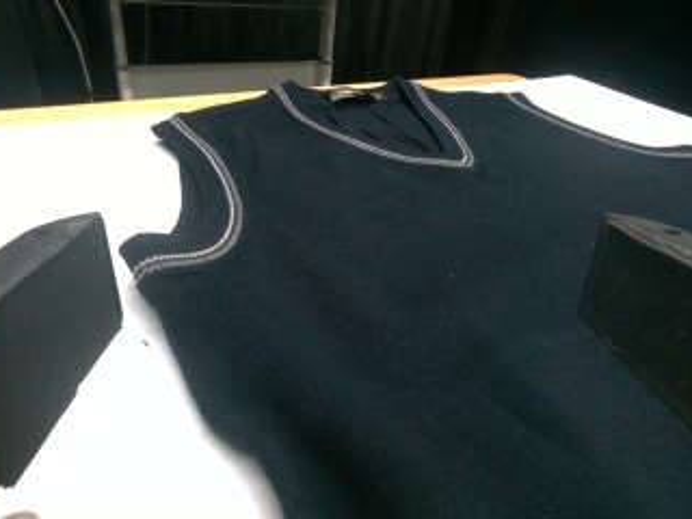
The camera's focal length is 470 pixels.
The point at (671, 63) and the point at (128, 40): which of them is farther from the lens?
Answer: the point at (128, 40)
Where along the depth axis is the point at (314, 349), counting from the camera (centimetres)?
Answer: 18.4 cm
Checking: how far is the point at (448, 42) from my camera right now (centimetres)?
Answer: 153.6 cm
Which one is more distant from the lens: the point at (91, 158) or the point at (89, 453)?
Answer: the point at (91, 158)
